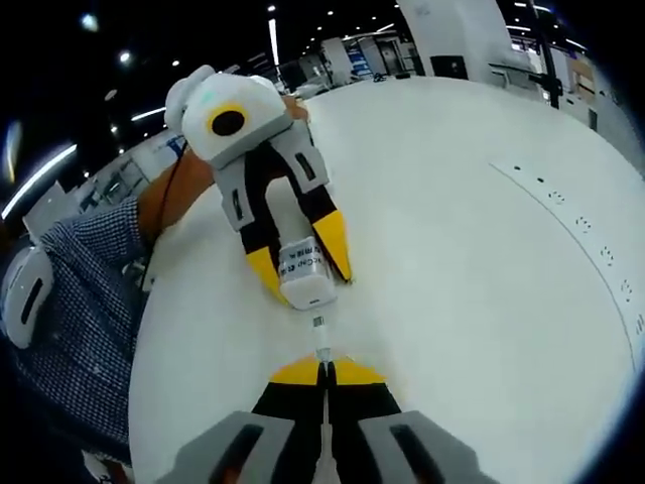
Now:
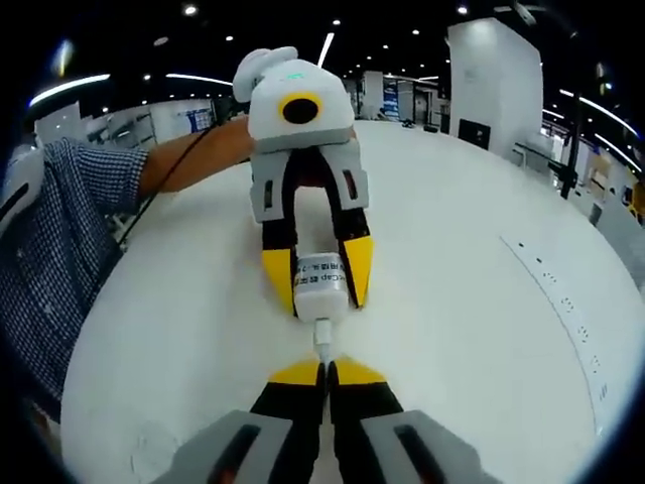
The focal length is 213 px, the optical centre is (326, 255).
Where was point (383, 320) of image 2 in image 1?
[374, 287]
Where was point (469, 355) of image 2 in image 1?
[473, 306]
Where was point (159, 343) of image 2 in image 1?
[192, 361]
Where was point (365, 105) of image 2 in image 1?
[335, 73]
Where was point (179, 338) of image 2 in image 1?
[206, 352]
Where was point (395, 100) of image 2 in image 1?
[362, 58]
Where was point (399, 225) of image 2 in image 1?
[380, 183]
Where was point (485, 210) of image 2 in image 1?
[471, 140]
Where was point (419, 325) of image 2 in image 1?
[412, 283]
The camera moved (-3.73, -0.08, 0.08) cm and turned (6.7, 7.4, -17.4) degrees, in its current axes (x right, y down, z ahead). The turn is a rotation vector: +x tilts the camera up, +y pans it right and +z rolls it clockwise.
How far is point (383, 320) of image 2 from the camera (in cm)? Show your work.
Same point in image 1: (374, 287)
Lens distortion: small
Without the rotation = (374, 287) rotated by (-6.7, -7.4, 17.4) degrees = (331, 321)
Disparity in x = 331 − 383 = -52 px
Pixels from centre = 331 − 326 = 5 px
Depth = (focal length × move right − pixels from centre × move ahead) ÷ disparity = (213 × (-3.73) − 5 × 0.08) ÷ (-52) = (-794.49 − 0.4) ÷ (-52) = -794.89 ÷ (-52) = 15.3 cm
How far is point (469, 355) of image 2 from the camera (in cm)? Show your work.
Same point in image 1: (473, 306)
Lens distortion: too large to triangulate
Depth ≈ 11.4 cm
